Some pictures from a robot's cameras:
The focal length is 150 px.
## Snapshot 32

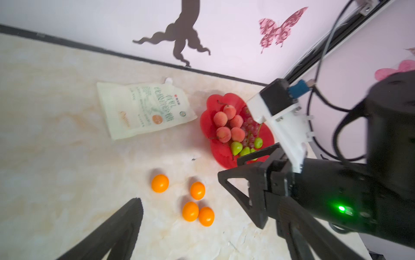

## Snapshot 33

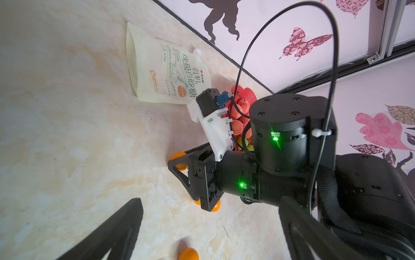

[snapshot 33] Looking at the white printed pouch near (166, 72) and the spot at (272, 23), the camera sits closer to the white printed pouch near (166, 72).
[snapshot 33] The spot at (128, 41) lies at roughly 25 centimetres from the camera.
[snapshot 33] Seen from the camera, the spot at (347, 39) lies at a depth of 55 centimetres.
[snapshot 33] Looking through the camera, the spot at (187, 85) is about 33 centimetres away.
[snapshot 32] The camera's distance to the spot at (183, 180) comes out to 32 centimetres.
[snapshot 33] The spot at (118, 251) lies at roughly 8 centimetres from the camera.
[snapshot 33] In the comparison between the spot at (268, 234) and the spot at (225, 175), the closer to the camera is the spot at (225, 175).
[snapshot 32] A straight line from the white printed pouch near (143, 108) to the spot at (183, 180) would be 19 centimetres long.
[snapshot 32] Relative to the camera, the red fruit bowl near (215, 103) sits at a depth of 43 centimetres.
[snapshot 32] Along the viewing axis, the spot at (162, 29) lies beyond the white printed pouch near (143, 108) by 7 centimetres.
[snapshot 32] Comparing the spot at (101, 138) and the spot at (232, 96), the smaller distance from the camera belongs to the spot at (101, 138).
